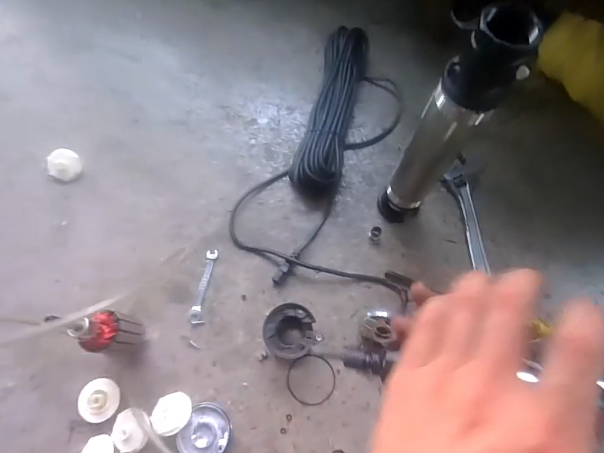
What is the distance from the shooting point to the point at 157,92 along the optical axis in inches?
29.44

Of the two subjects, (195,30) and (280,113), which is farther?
(195,30)

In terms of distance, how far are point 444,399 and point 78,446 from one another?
0.57 metres

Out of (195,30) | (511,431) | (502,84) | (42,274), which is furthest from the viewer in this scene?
(195,30)

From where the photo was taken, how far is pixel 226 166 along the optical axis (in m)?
0.69

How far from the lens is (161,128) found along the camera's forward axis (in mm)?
716

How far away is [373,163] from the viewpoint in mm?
698

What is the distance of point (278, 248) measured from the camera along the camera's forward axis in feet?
2.05

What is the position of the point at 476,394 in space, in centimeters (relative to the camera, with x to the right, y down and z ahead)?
(7.5, 7.2, 15.4)

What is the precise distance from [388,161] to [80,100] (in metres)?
0.63

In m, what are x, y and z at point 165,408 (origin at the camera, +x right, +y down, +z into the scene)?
(-0.194, 0.259, 0.523)

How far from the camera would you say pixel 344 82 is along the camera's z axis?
71.2cm

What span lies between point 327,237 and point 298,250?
5.7cm

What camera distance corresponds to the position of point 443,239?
638 mm

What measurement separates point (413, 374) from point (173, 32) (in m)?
0.89

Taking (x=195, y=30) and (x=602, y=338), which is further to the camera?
(x=195, y=30)

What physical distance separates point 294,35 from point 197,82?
0.822ft

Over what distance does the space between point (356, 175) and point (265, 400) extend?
1.359ft

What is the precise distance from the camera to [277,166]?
691 mm

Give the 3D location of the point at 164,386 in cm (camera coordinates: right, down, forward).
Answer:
(-20.3, 23.8, 54.5)

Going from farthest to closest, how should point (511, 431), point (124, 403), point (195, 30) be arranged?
point (195, 30) > point (124, 403) > point (511, 431)

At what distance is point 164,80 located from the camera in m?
0.76
